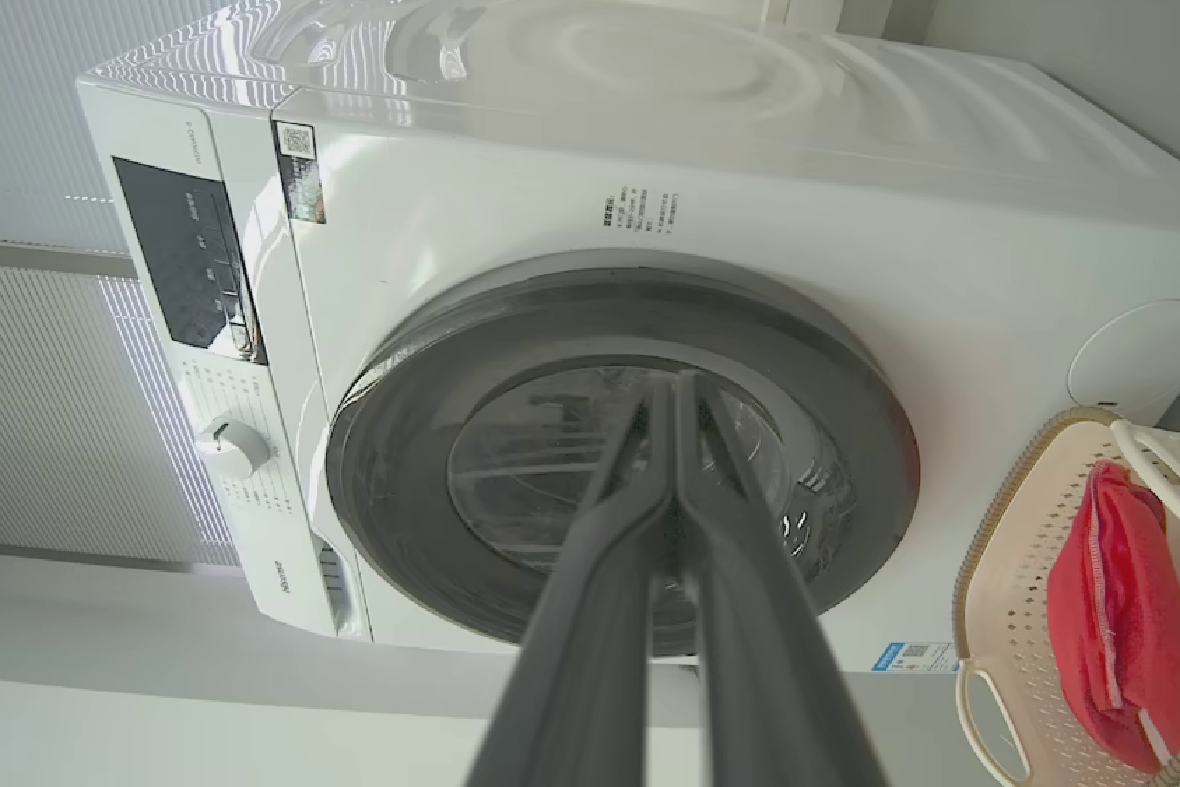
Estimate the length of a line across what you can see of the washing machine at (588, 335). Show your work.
Real size ≈ 78.9 cm
Edge pixels: (139, 271), (1156, 416)
Apparent size = sqrt((1156 - 139)^2 + (416 - 271)^2) = 1027 px
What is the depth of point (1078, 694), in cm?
47.6
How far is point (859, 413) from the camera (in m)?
0.497
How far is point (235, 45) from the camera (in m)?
0.509
